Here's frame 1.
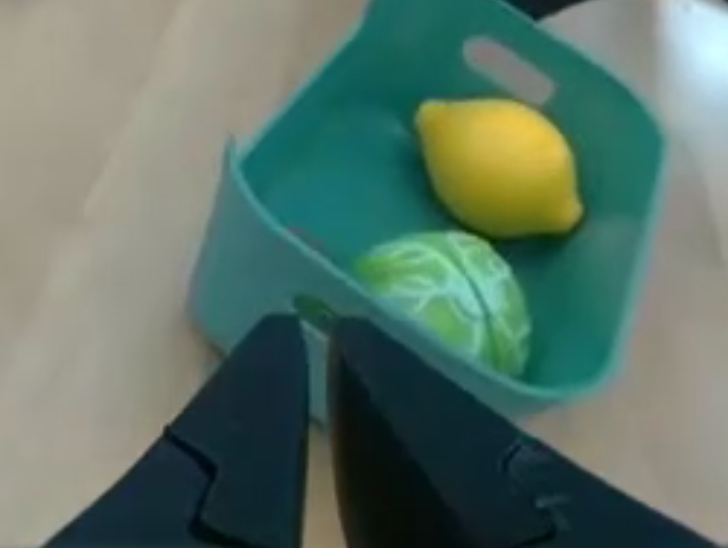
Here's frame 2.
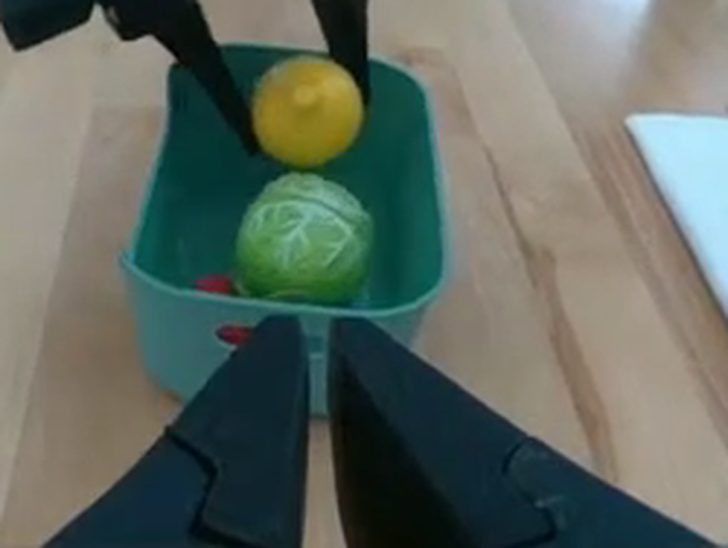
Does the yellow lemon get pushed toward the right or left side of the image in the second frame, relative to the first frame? left
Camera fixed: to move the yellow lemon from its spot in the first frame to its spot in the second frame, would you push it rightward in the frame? no
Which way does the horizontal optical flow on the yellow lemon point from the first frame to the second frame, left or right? left
